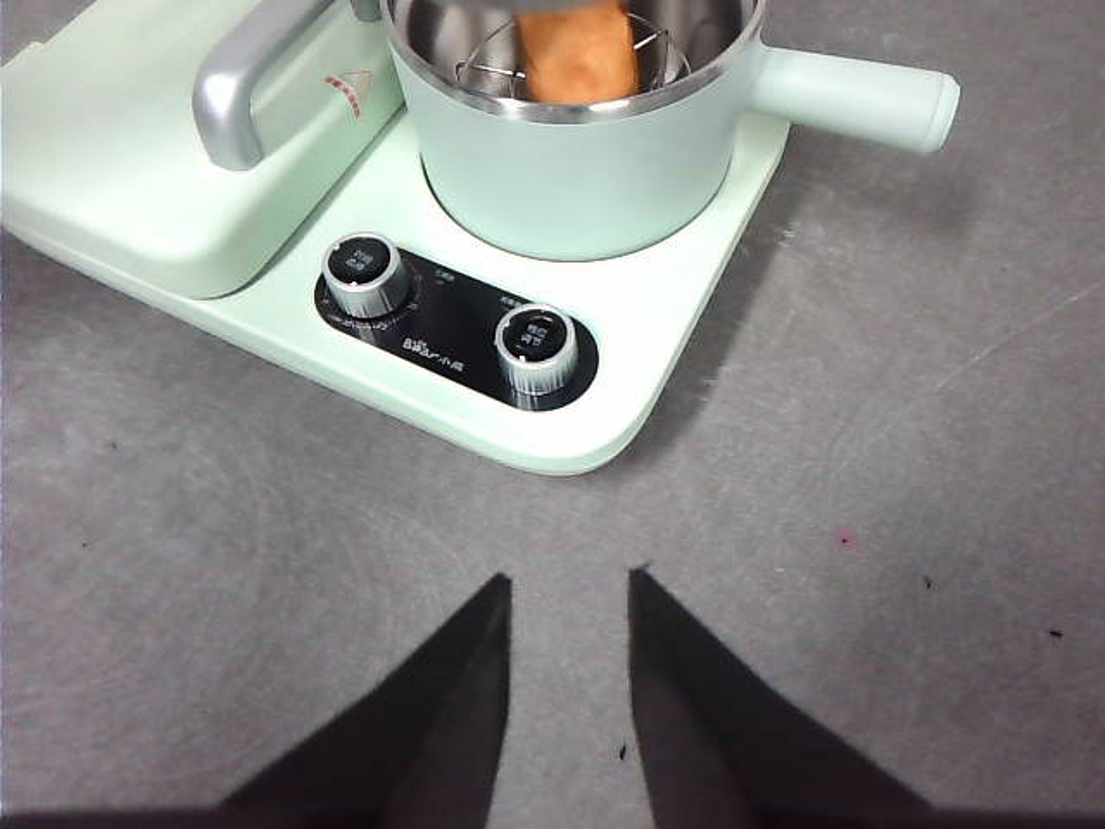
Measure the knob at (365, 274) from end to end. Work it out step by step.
Real size ≈ 3.7 cm
Opposite edges: (346, 237), (386, 315)
Apparent size = sqrt((386 - 346)^2 + (315 - 237)^2) = 88 px
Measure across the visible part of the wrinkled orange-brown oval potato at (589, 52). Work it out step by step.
Real size ≈ 4.6 cm
Opposite edges: (525, 62), (632, 46)
Apparent size = sqrt((632 - 525)^2 + (62 - 46)^2) = 108 px
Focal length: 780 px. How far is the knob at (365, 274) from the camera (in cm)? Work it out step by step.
Depth = focal length * real size / apparent size = 780 * 3.7 / 88 = 32.8 cm
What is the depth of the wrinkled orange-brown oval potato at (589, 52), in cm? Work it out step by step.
Depth = focal length * real size / apparent size = 780 * 4.6 / 108 = 33.2 cm
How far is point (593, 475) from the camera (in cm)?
36.5
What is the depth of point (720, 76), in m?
0.298
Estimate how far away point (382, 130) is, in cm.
39.5
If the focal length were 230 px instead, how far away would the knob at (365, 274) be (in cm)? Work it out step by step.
Depth = focal length * real size / apparent size = 230 * 3.7 / 88 = 9.7 cm
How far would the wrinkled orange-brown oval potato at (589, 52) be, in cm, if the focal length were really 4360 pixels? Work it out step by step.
Depth = focal length * real size / apparent size = 4360 * 4.6 / 108 = 185.7 cm
